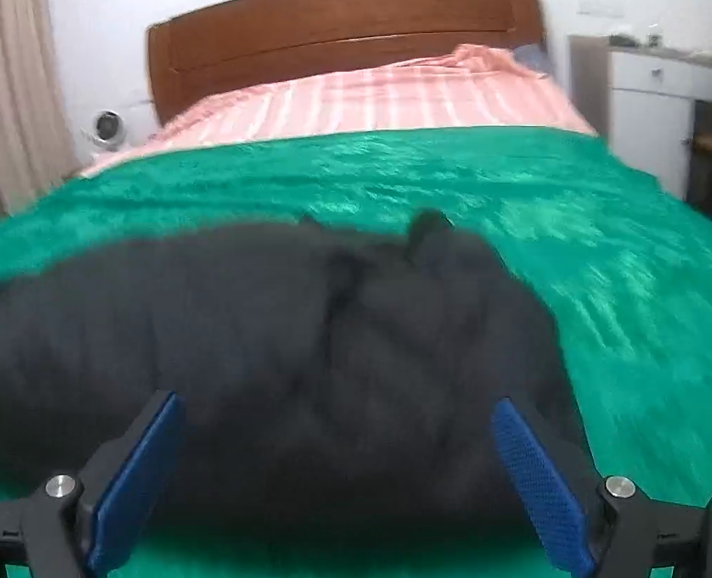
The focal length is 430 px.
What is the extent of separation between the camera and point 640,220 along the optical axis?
0.448 metres

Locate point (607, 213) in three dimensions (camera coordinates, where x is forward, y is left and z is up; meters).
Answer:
(0.477, -0.321, 0.094)

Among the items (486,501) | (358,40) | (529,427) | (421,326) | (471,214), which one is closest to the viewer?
(529,427)

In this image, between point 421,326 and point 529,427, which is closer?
point 529,427

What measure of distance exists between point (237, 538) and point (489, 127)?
1.066 m

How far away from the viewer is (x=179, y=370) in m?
0.172

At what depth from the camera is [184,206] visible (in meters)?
0.710

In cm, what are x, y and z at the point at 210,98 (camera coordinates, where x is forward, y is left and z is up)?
(174.3, 65.2, 86.2)

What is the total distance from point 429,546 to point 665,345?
0.241 metres

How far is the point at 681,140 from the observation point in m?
1.325

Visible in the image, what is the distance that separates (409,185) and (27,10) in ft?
8.267

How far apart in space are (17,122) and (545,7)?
275.4 centimetres

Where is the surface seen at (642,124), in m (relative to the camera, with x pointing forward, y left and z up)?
(1.344, -1.140, 0.639)

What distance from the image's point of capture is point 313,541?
0.190 meters

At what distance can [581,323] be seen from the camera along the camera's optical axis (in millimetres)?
318

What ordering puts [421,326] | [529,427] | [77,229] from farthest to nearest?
[77,229]
[421,326]
[529,427]

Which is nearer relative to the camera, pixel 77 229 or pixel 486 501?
pixel 486 501

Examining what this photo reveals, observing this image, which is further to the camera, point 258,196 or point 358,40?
point 358,40

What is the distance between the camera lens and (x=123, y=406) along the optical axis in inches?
6.44

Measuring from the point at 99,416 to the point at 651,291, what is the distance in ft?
1.406

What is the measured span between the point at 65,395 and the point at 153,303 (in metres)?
0.064

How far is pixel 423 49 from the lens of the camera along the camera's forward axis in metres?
1.642

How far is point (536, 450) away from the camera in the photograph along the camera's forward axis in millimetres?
86
